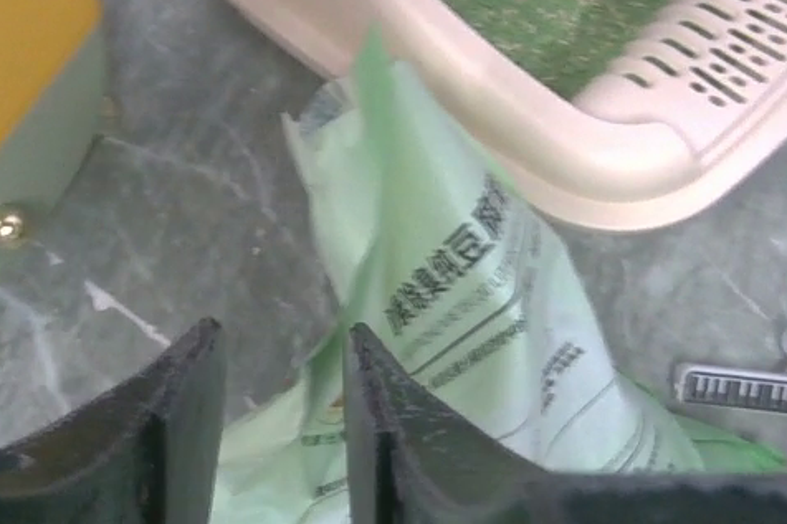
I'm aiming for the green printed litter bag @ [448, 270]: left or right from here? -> Right, no doubt.
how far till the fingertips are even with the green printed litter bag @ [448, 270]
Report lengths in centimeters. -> I'd say 5.0cm.
